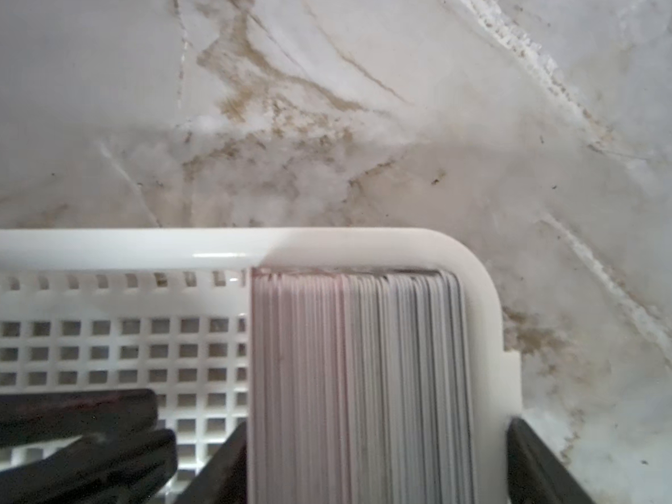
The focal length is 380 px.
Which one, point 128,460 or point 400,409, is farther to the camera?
point 128,460

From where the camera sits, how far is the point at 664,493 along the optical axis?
0.404 ft

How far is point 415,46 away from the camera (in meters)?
0.132

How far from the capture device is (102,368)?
13.7 centimetres

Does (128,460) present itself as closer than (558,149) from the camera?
Yes

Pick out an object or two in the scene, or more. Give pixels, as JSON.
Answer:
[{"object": "white slotted plastic basket", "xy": [80, 248]}]

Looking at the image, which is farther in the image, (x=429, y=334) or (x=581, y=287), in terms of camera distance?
(x=581, y=287)

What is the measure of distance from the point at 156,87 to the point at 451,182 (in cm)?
10.9

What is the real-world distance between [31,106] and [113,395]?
101mm

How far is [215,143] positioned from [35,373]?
9.2cm

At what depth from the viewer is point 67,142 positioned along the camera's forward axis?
0.144 meters

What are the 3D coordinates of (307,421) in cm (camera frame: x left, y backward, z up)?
(0.5, -7.9, -3.1)

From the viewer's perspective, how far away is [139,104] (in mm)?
141

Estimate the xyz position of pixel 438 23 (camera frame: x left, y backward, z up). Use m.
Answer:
(-0.038, -0.132, 0.078)

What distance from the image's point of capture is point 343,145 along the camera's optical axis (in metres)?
0.135

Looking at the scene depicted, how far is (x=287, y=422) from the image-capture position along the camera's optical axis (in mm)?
79

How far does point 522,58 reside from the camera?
12.9 cm

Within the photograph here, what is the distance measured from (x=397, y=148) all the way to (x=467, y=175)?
1.05 inches
